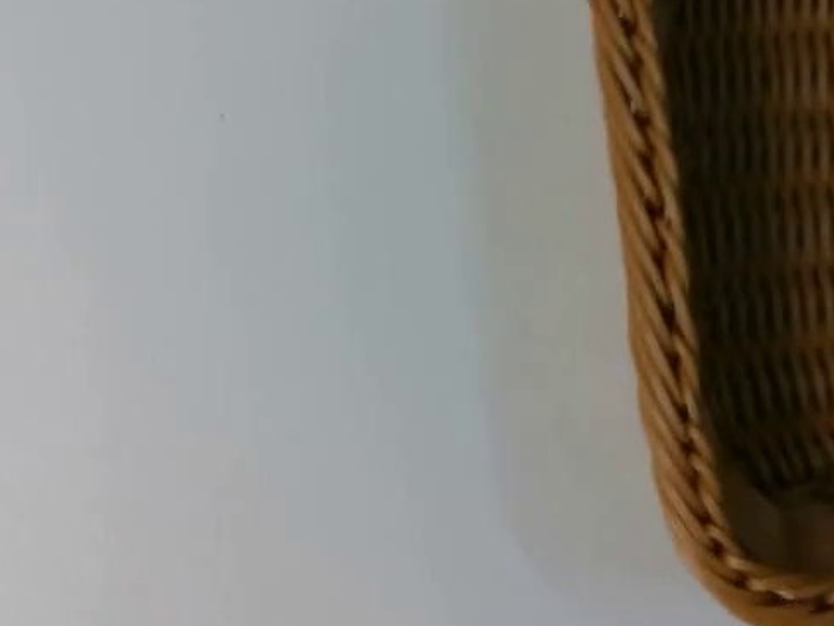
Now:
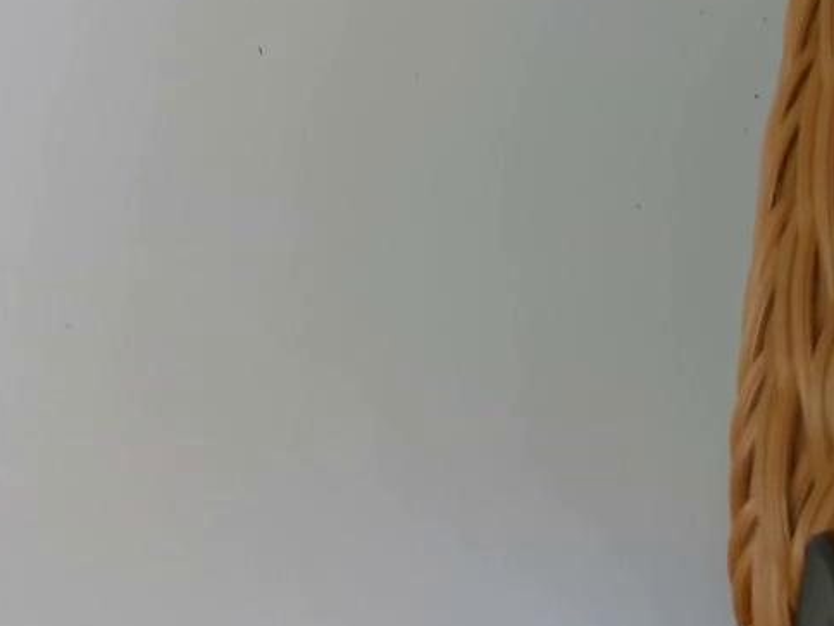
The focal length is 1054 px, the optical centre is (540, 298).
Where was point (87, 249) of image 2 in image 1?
[150, 296]
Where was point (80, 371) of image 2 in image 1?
[175, 384]
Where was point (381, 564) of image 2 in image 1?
[449, 461]
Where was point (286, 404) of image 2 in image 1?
[333, 362]
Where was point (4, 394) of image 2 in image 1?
[128, 416]
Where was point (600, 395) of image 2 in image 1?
[586, 275]
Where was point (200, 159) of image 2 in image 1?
[208, 204]
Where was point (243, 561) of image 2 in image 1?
[340, 488]
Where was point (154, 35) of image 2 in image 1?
[145, 128]
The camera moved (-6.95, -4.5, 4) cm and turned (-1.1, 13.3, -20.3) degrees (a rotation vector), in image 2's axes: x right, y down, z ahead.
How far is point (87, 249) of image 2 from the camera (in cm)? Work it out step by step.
Match in image 1: (150, 296)
Lens distortion: small
Corrected for the turn = (150, 296) rotated by (1.1, -13.3, 20.3) degrees = (-122, 76)
Shift in x = -122 - 87 = -209 px
Pixels from centre = -122 - 540 = -662 px
Depth = (focal length × move right - pixels from centre × move ahead) / shift = (1054 × (-6.95) - (-662) × 4) / (-209) = (-7325.3 - (-2648)) / (-209) = -4677.3 / (-209) = 22.4 cm
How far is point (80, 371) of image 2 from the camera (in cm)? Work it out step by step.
Match in image 1: (175, 384)
Lens distortion: small
Corrected for the turn = (175, 384) rotated by (1.1, -13.3, 20.3) degrees = (-128, 179)
Shift in x = -128 - 80 = -208 px
Pixels from centre = -128 - 540 = -668 px
Depth = (focal length × move right - pixels from centre × move ahead) / shift = (1054 × (-6.95) - (-668) × 4) / (-208) = (-7325.3 - (-2672)) / (-208) = -4653.3 / (-208) = 22.4 cm
